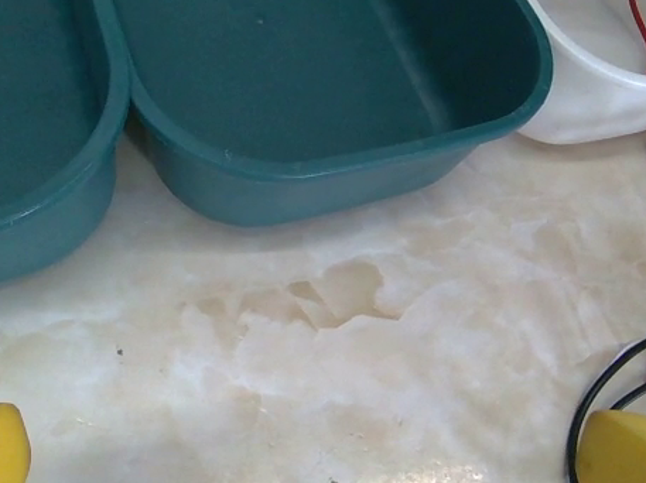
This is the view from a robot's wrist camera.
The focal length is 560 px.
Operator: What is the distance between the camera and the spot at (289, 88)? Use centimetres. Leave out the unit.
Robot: 25.8
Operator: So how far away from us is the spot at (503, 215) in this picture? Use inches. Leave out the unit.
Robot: 10.3
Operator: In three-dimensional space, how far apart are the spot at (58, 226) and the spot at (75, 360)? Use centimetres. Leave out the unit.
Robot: 5.3
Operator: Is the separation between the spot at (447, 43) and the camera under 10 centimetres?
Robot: no
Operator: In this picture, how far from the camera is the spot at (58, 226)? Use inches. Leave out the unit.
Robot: 6.4
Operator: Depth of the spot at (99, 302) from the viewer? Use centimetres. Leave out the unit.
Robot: 19.9
